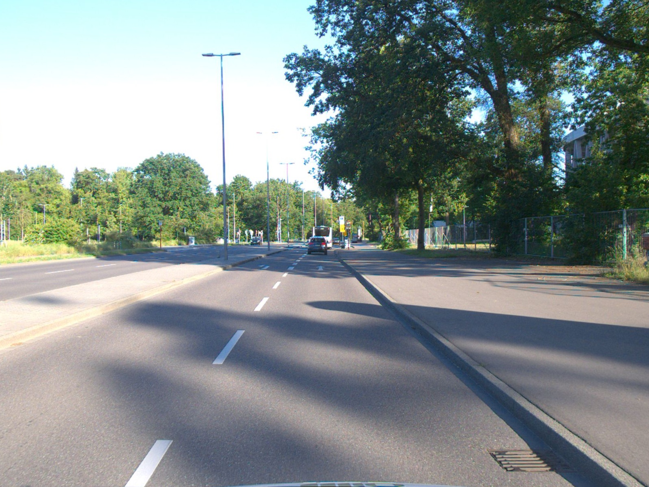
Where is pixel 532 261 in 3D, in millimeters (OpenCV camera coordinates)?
(9200, 746, 29103)

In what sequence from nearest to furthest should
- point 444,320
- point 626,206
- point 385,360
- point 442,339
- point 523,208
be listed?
1. point 385,360
2. point 442,339
3. point 444,320
4. point 626,206
5. point 523,208

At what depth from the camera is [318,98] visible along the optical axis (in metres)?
38.2

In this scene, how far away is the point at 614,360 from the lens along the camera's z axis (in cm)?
743

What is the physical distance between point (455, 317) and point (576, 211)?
17901 millimetres

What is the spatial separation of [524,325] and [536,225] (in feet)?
82.8

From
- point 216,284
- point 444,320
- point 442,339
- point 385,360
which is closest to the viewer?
point 385,360

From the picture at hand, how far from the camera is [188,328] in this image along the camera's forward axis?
11052 mm

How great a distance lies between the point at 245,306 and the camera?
48.0ft

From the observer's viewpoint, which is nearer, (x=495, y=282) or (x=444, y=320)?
(x=444, y=320)

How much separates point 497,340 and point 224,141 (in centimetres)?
3323

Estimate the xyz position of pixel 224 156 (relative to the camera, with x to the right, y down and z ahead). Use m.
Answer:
(-6.16, -5.11, 40.38)

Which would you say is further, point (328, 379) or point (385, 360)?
point (385, 360)

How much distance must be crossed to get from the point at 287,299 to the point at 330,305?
65.6 inches

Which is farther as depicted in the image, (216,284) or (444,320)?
(216,284)

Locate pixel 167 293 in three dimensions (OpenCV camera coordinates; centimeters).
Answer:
(-423, 128, 1760)

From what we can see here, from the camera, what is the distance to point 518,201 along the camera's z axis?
34233 mm

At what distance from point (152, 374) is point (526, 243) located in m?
29.0

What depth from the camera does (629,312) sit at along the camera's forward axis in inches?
448

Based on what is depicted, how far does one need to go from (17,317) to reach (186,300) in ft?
17.3

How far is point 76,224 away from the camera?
59.5 meters

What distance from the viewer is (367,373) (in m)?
7.70

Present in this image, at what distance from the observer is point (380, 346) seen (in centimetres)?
945
